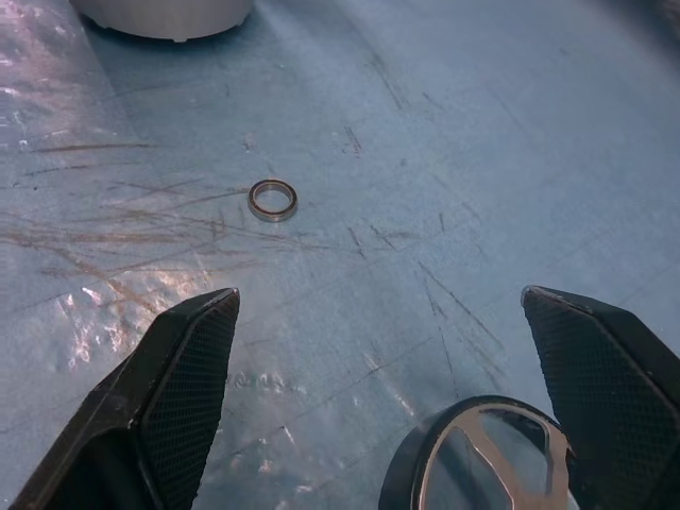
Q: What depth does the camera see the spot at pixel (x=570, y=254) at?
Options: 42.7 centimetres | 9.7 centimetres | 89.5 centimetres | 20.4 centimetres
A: 20.4 centimetres
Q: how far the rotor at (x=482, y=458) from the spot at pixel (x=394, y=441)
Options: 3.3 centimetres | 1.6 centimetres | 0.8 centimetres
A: 3.3 centimetres
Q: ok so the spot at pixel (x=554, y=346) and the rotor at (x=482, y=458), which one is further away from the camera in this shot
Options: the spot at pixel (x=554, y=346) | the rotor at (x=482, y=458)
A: the rotor at (x=482, y=458)
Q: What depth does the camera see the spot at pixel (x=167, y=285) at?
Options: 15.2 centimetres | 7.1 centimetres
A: 15.2 centimetres
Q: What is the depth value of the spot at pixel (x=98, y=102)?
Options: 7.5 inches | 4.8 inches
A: 7.5 inches
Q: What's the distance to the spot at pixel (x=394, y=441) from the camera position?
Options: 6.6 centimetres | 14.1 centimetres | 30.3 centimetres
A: 14.1 centimetres
